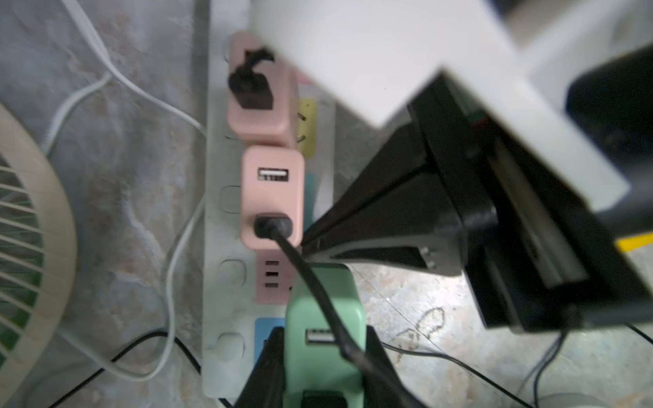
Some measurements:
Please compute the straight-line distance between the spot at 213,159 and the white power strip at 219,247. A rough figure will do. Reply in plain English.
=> In the real scene, the spot at 213,159 and the white power strip at 219,247 are separated by 5 cm, point to point.
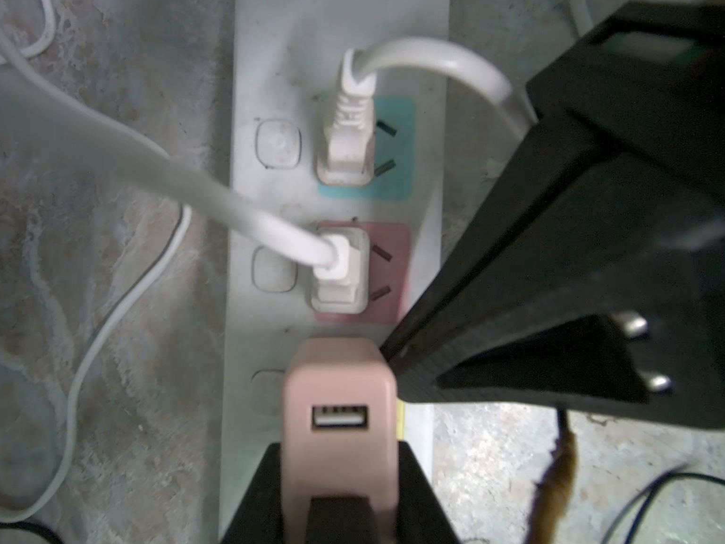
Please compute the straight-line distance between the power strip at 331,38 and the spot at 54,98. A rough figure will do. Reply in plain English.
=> In the real scene, the power strip at 331,38 and the spot at 54,98 are separated by 13 cm, point to point.
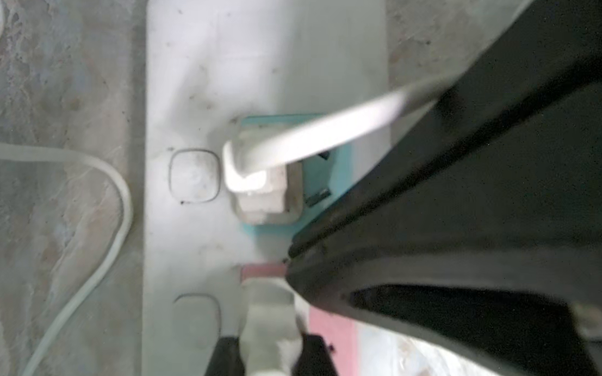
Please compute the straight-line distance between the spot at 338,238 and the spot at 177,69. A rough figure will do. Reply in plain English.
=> In the real scene, the spot at 338,238 and the spot at 177,69 are separated by 7 cm, point to point.
